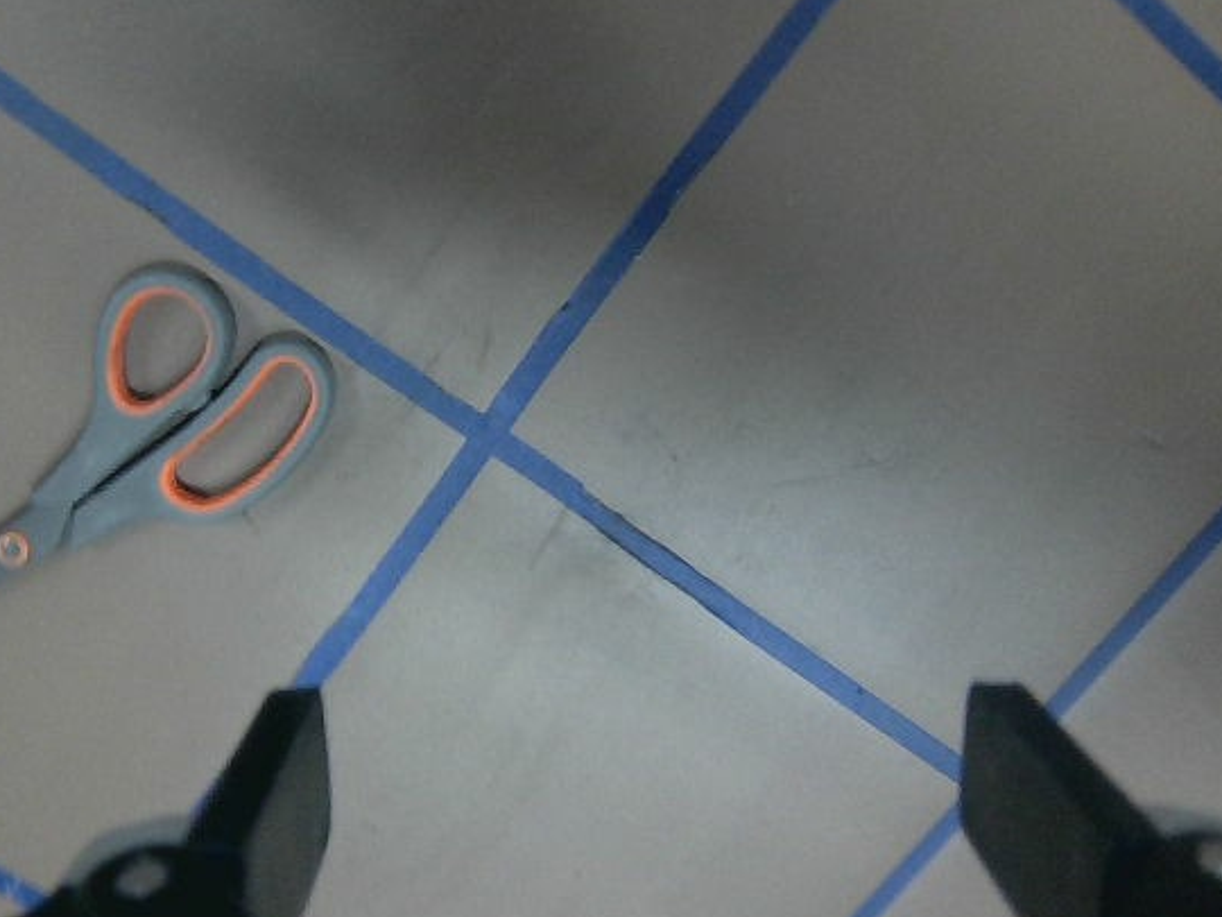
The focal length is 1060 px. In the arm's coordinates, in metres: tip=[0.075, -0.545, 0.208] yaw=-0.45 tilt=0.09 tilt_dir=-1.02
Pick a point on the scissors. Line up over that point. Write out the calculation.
Scissors: pixel (121, 476)
Where the gripper would land: (573, 408)
Offset right in the picture ≈ -0.145 m
Offset up in the picture ≈ -0.017 m
Picture right, in the arm's axes = (cos(yaw), sin(yaw)) = (cos(-0.45), sin(-0.45)) = (0.900, -0.435)
Picture up, in the arm's axes = (-sin(yaw), cos(yaw)) = (0.435, 0.900)
Move = offset right * picture right + offset up * picture up = -0.145 * (0.900, -0.435) + (-0.017) * (0.435, 0.900) = (-0.138, 0.048) m
Goal = tip + move = (0.075, -0.545) + (-0.138, 0.048) = (-0.063, -0.497) m
Length of the move = sqrt((-0.138)^2 + 0.048^2) = 0.146 m
Lined up before moving (within 0.02 m)? 0.146 >= 0.02, so no
